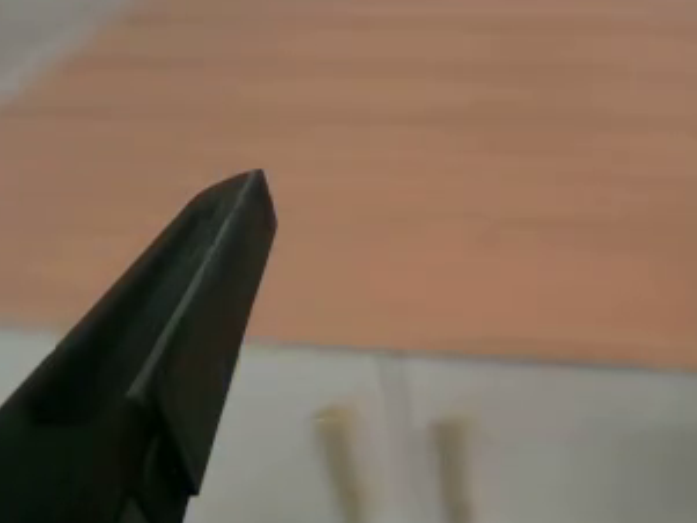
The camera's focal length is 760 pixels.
From this vantage point, how far off is the spot at (394, 207) in m? Tell me briefly.
Around 0.552 m.
What's the length of the vector from the spot at (394, 207) to the spot at (471, 135) in m? Tell me briefly.
Close to 0.111 m.
Depth of the spot at (471, 135) minus depth of the spot at (559, 306) in m? Tell me briefly.
The spot at (471, 135) sits 0.162 m further back.
depth of the spot at (459, 408)
Report lengths in m. Tell me briefly.
That's 0.476 m.
How far away from the viewer does the spot at (526, 443) sit in m? Tell me briefly.
Looks like 0.493 m.
Tell me how far into the scene the spot at (288, 334) sits, measured from the camera. Report lengths in m. Tell me briefly.
Approximately 0.469 m.
